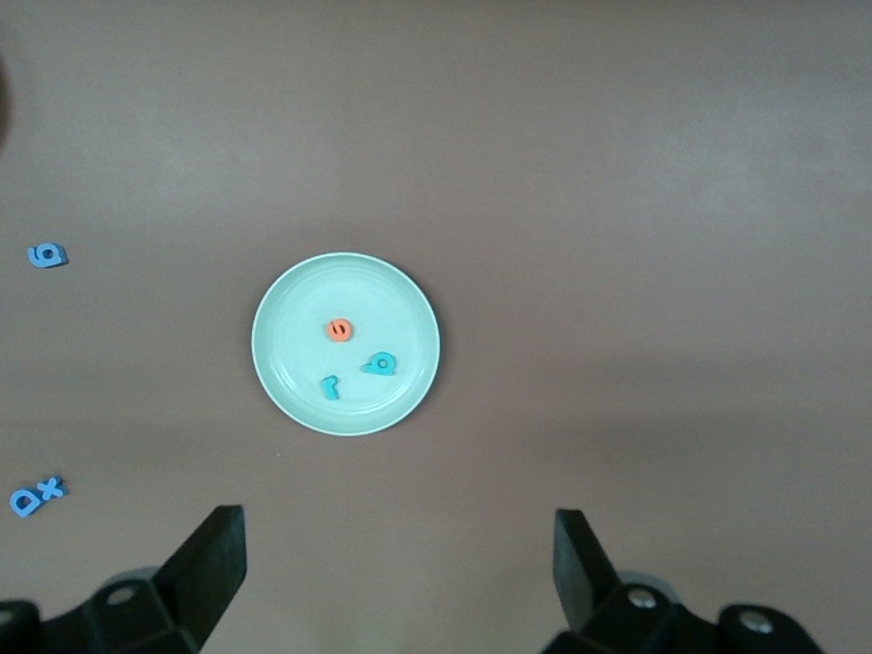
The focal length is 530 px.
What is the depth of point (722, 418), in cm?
60.2
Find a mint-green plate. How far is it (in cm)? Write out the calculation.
Location: (288, 375)
Edge pixels: (251, 344), (440, 344)
Apparent size = 440 − 251 = 189 px
Physical size ≈ 20.1 cm
Depth = focal length × physical size ÷ apparent size = 530 × 20.1 ÷ 189 = 56.4 cm
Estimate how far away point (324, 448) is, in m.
0.604
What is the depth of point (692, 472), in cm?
61.2
